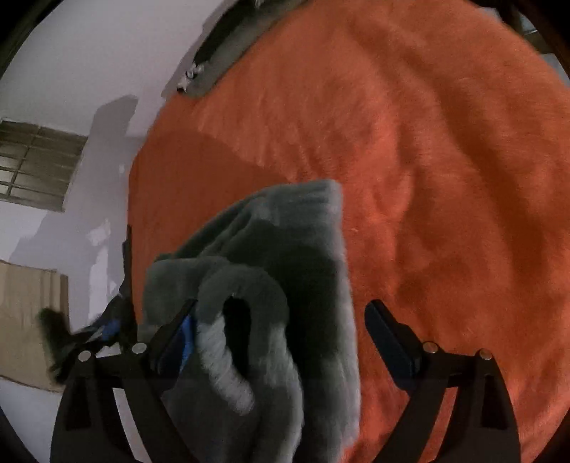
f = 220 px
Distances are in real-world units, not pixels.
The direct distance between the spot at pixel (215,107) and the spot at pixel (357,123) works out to 37.0 cm.
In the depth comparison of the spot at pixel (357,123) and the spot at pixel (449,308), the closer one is the spot at pixel (449,308).
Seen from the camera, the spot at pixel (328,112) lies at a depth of 21.4 cm.
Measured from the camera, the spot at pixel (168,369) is 6.8 cm away.
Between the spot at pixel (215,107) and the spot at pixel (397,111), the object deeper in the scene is the spot at pixel (215,107).
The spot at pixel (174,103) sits 74.0 cm from the camera.
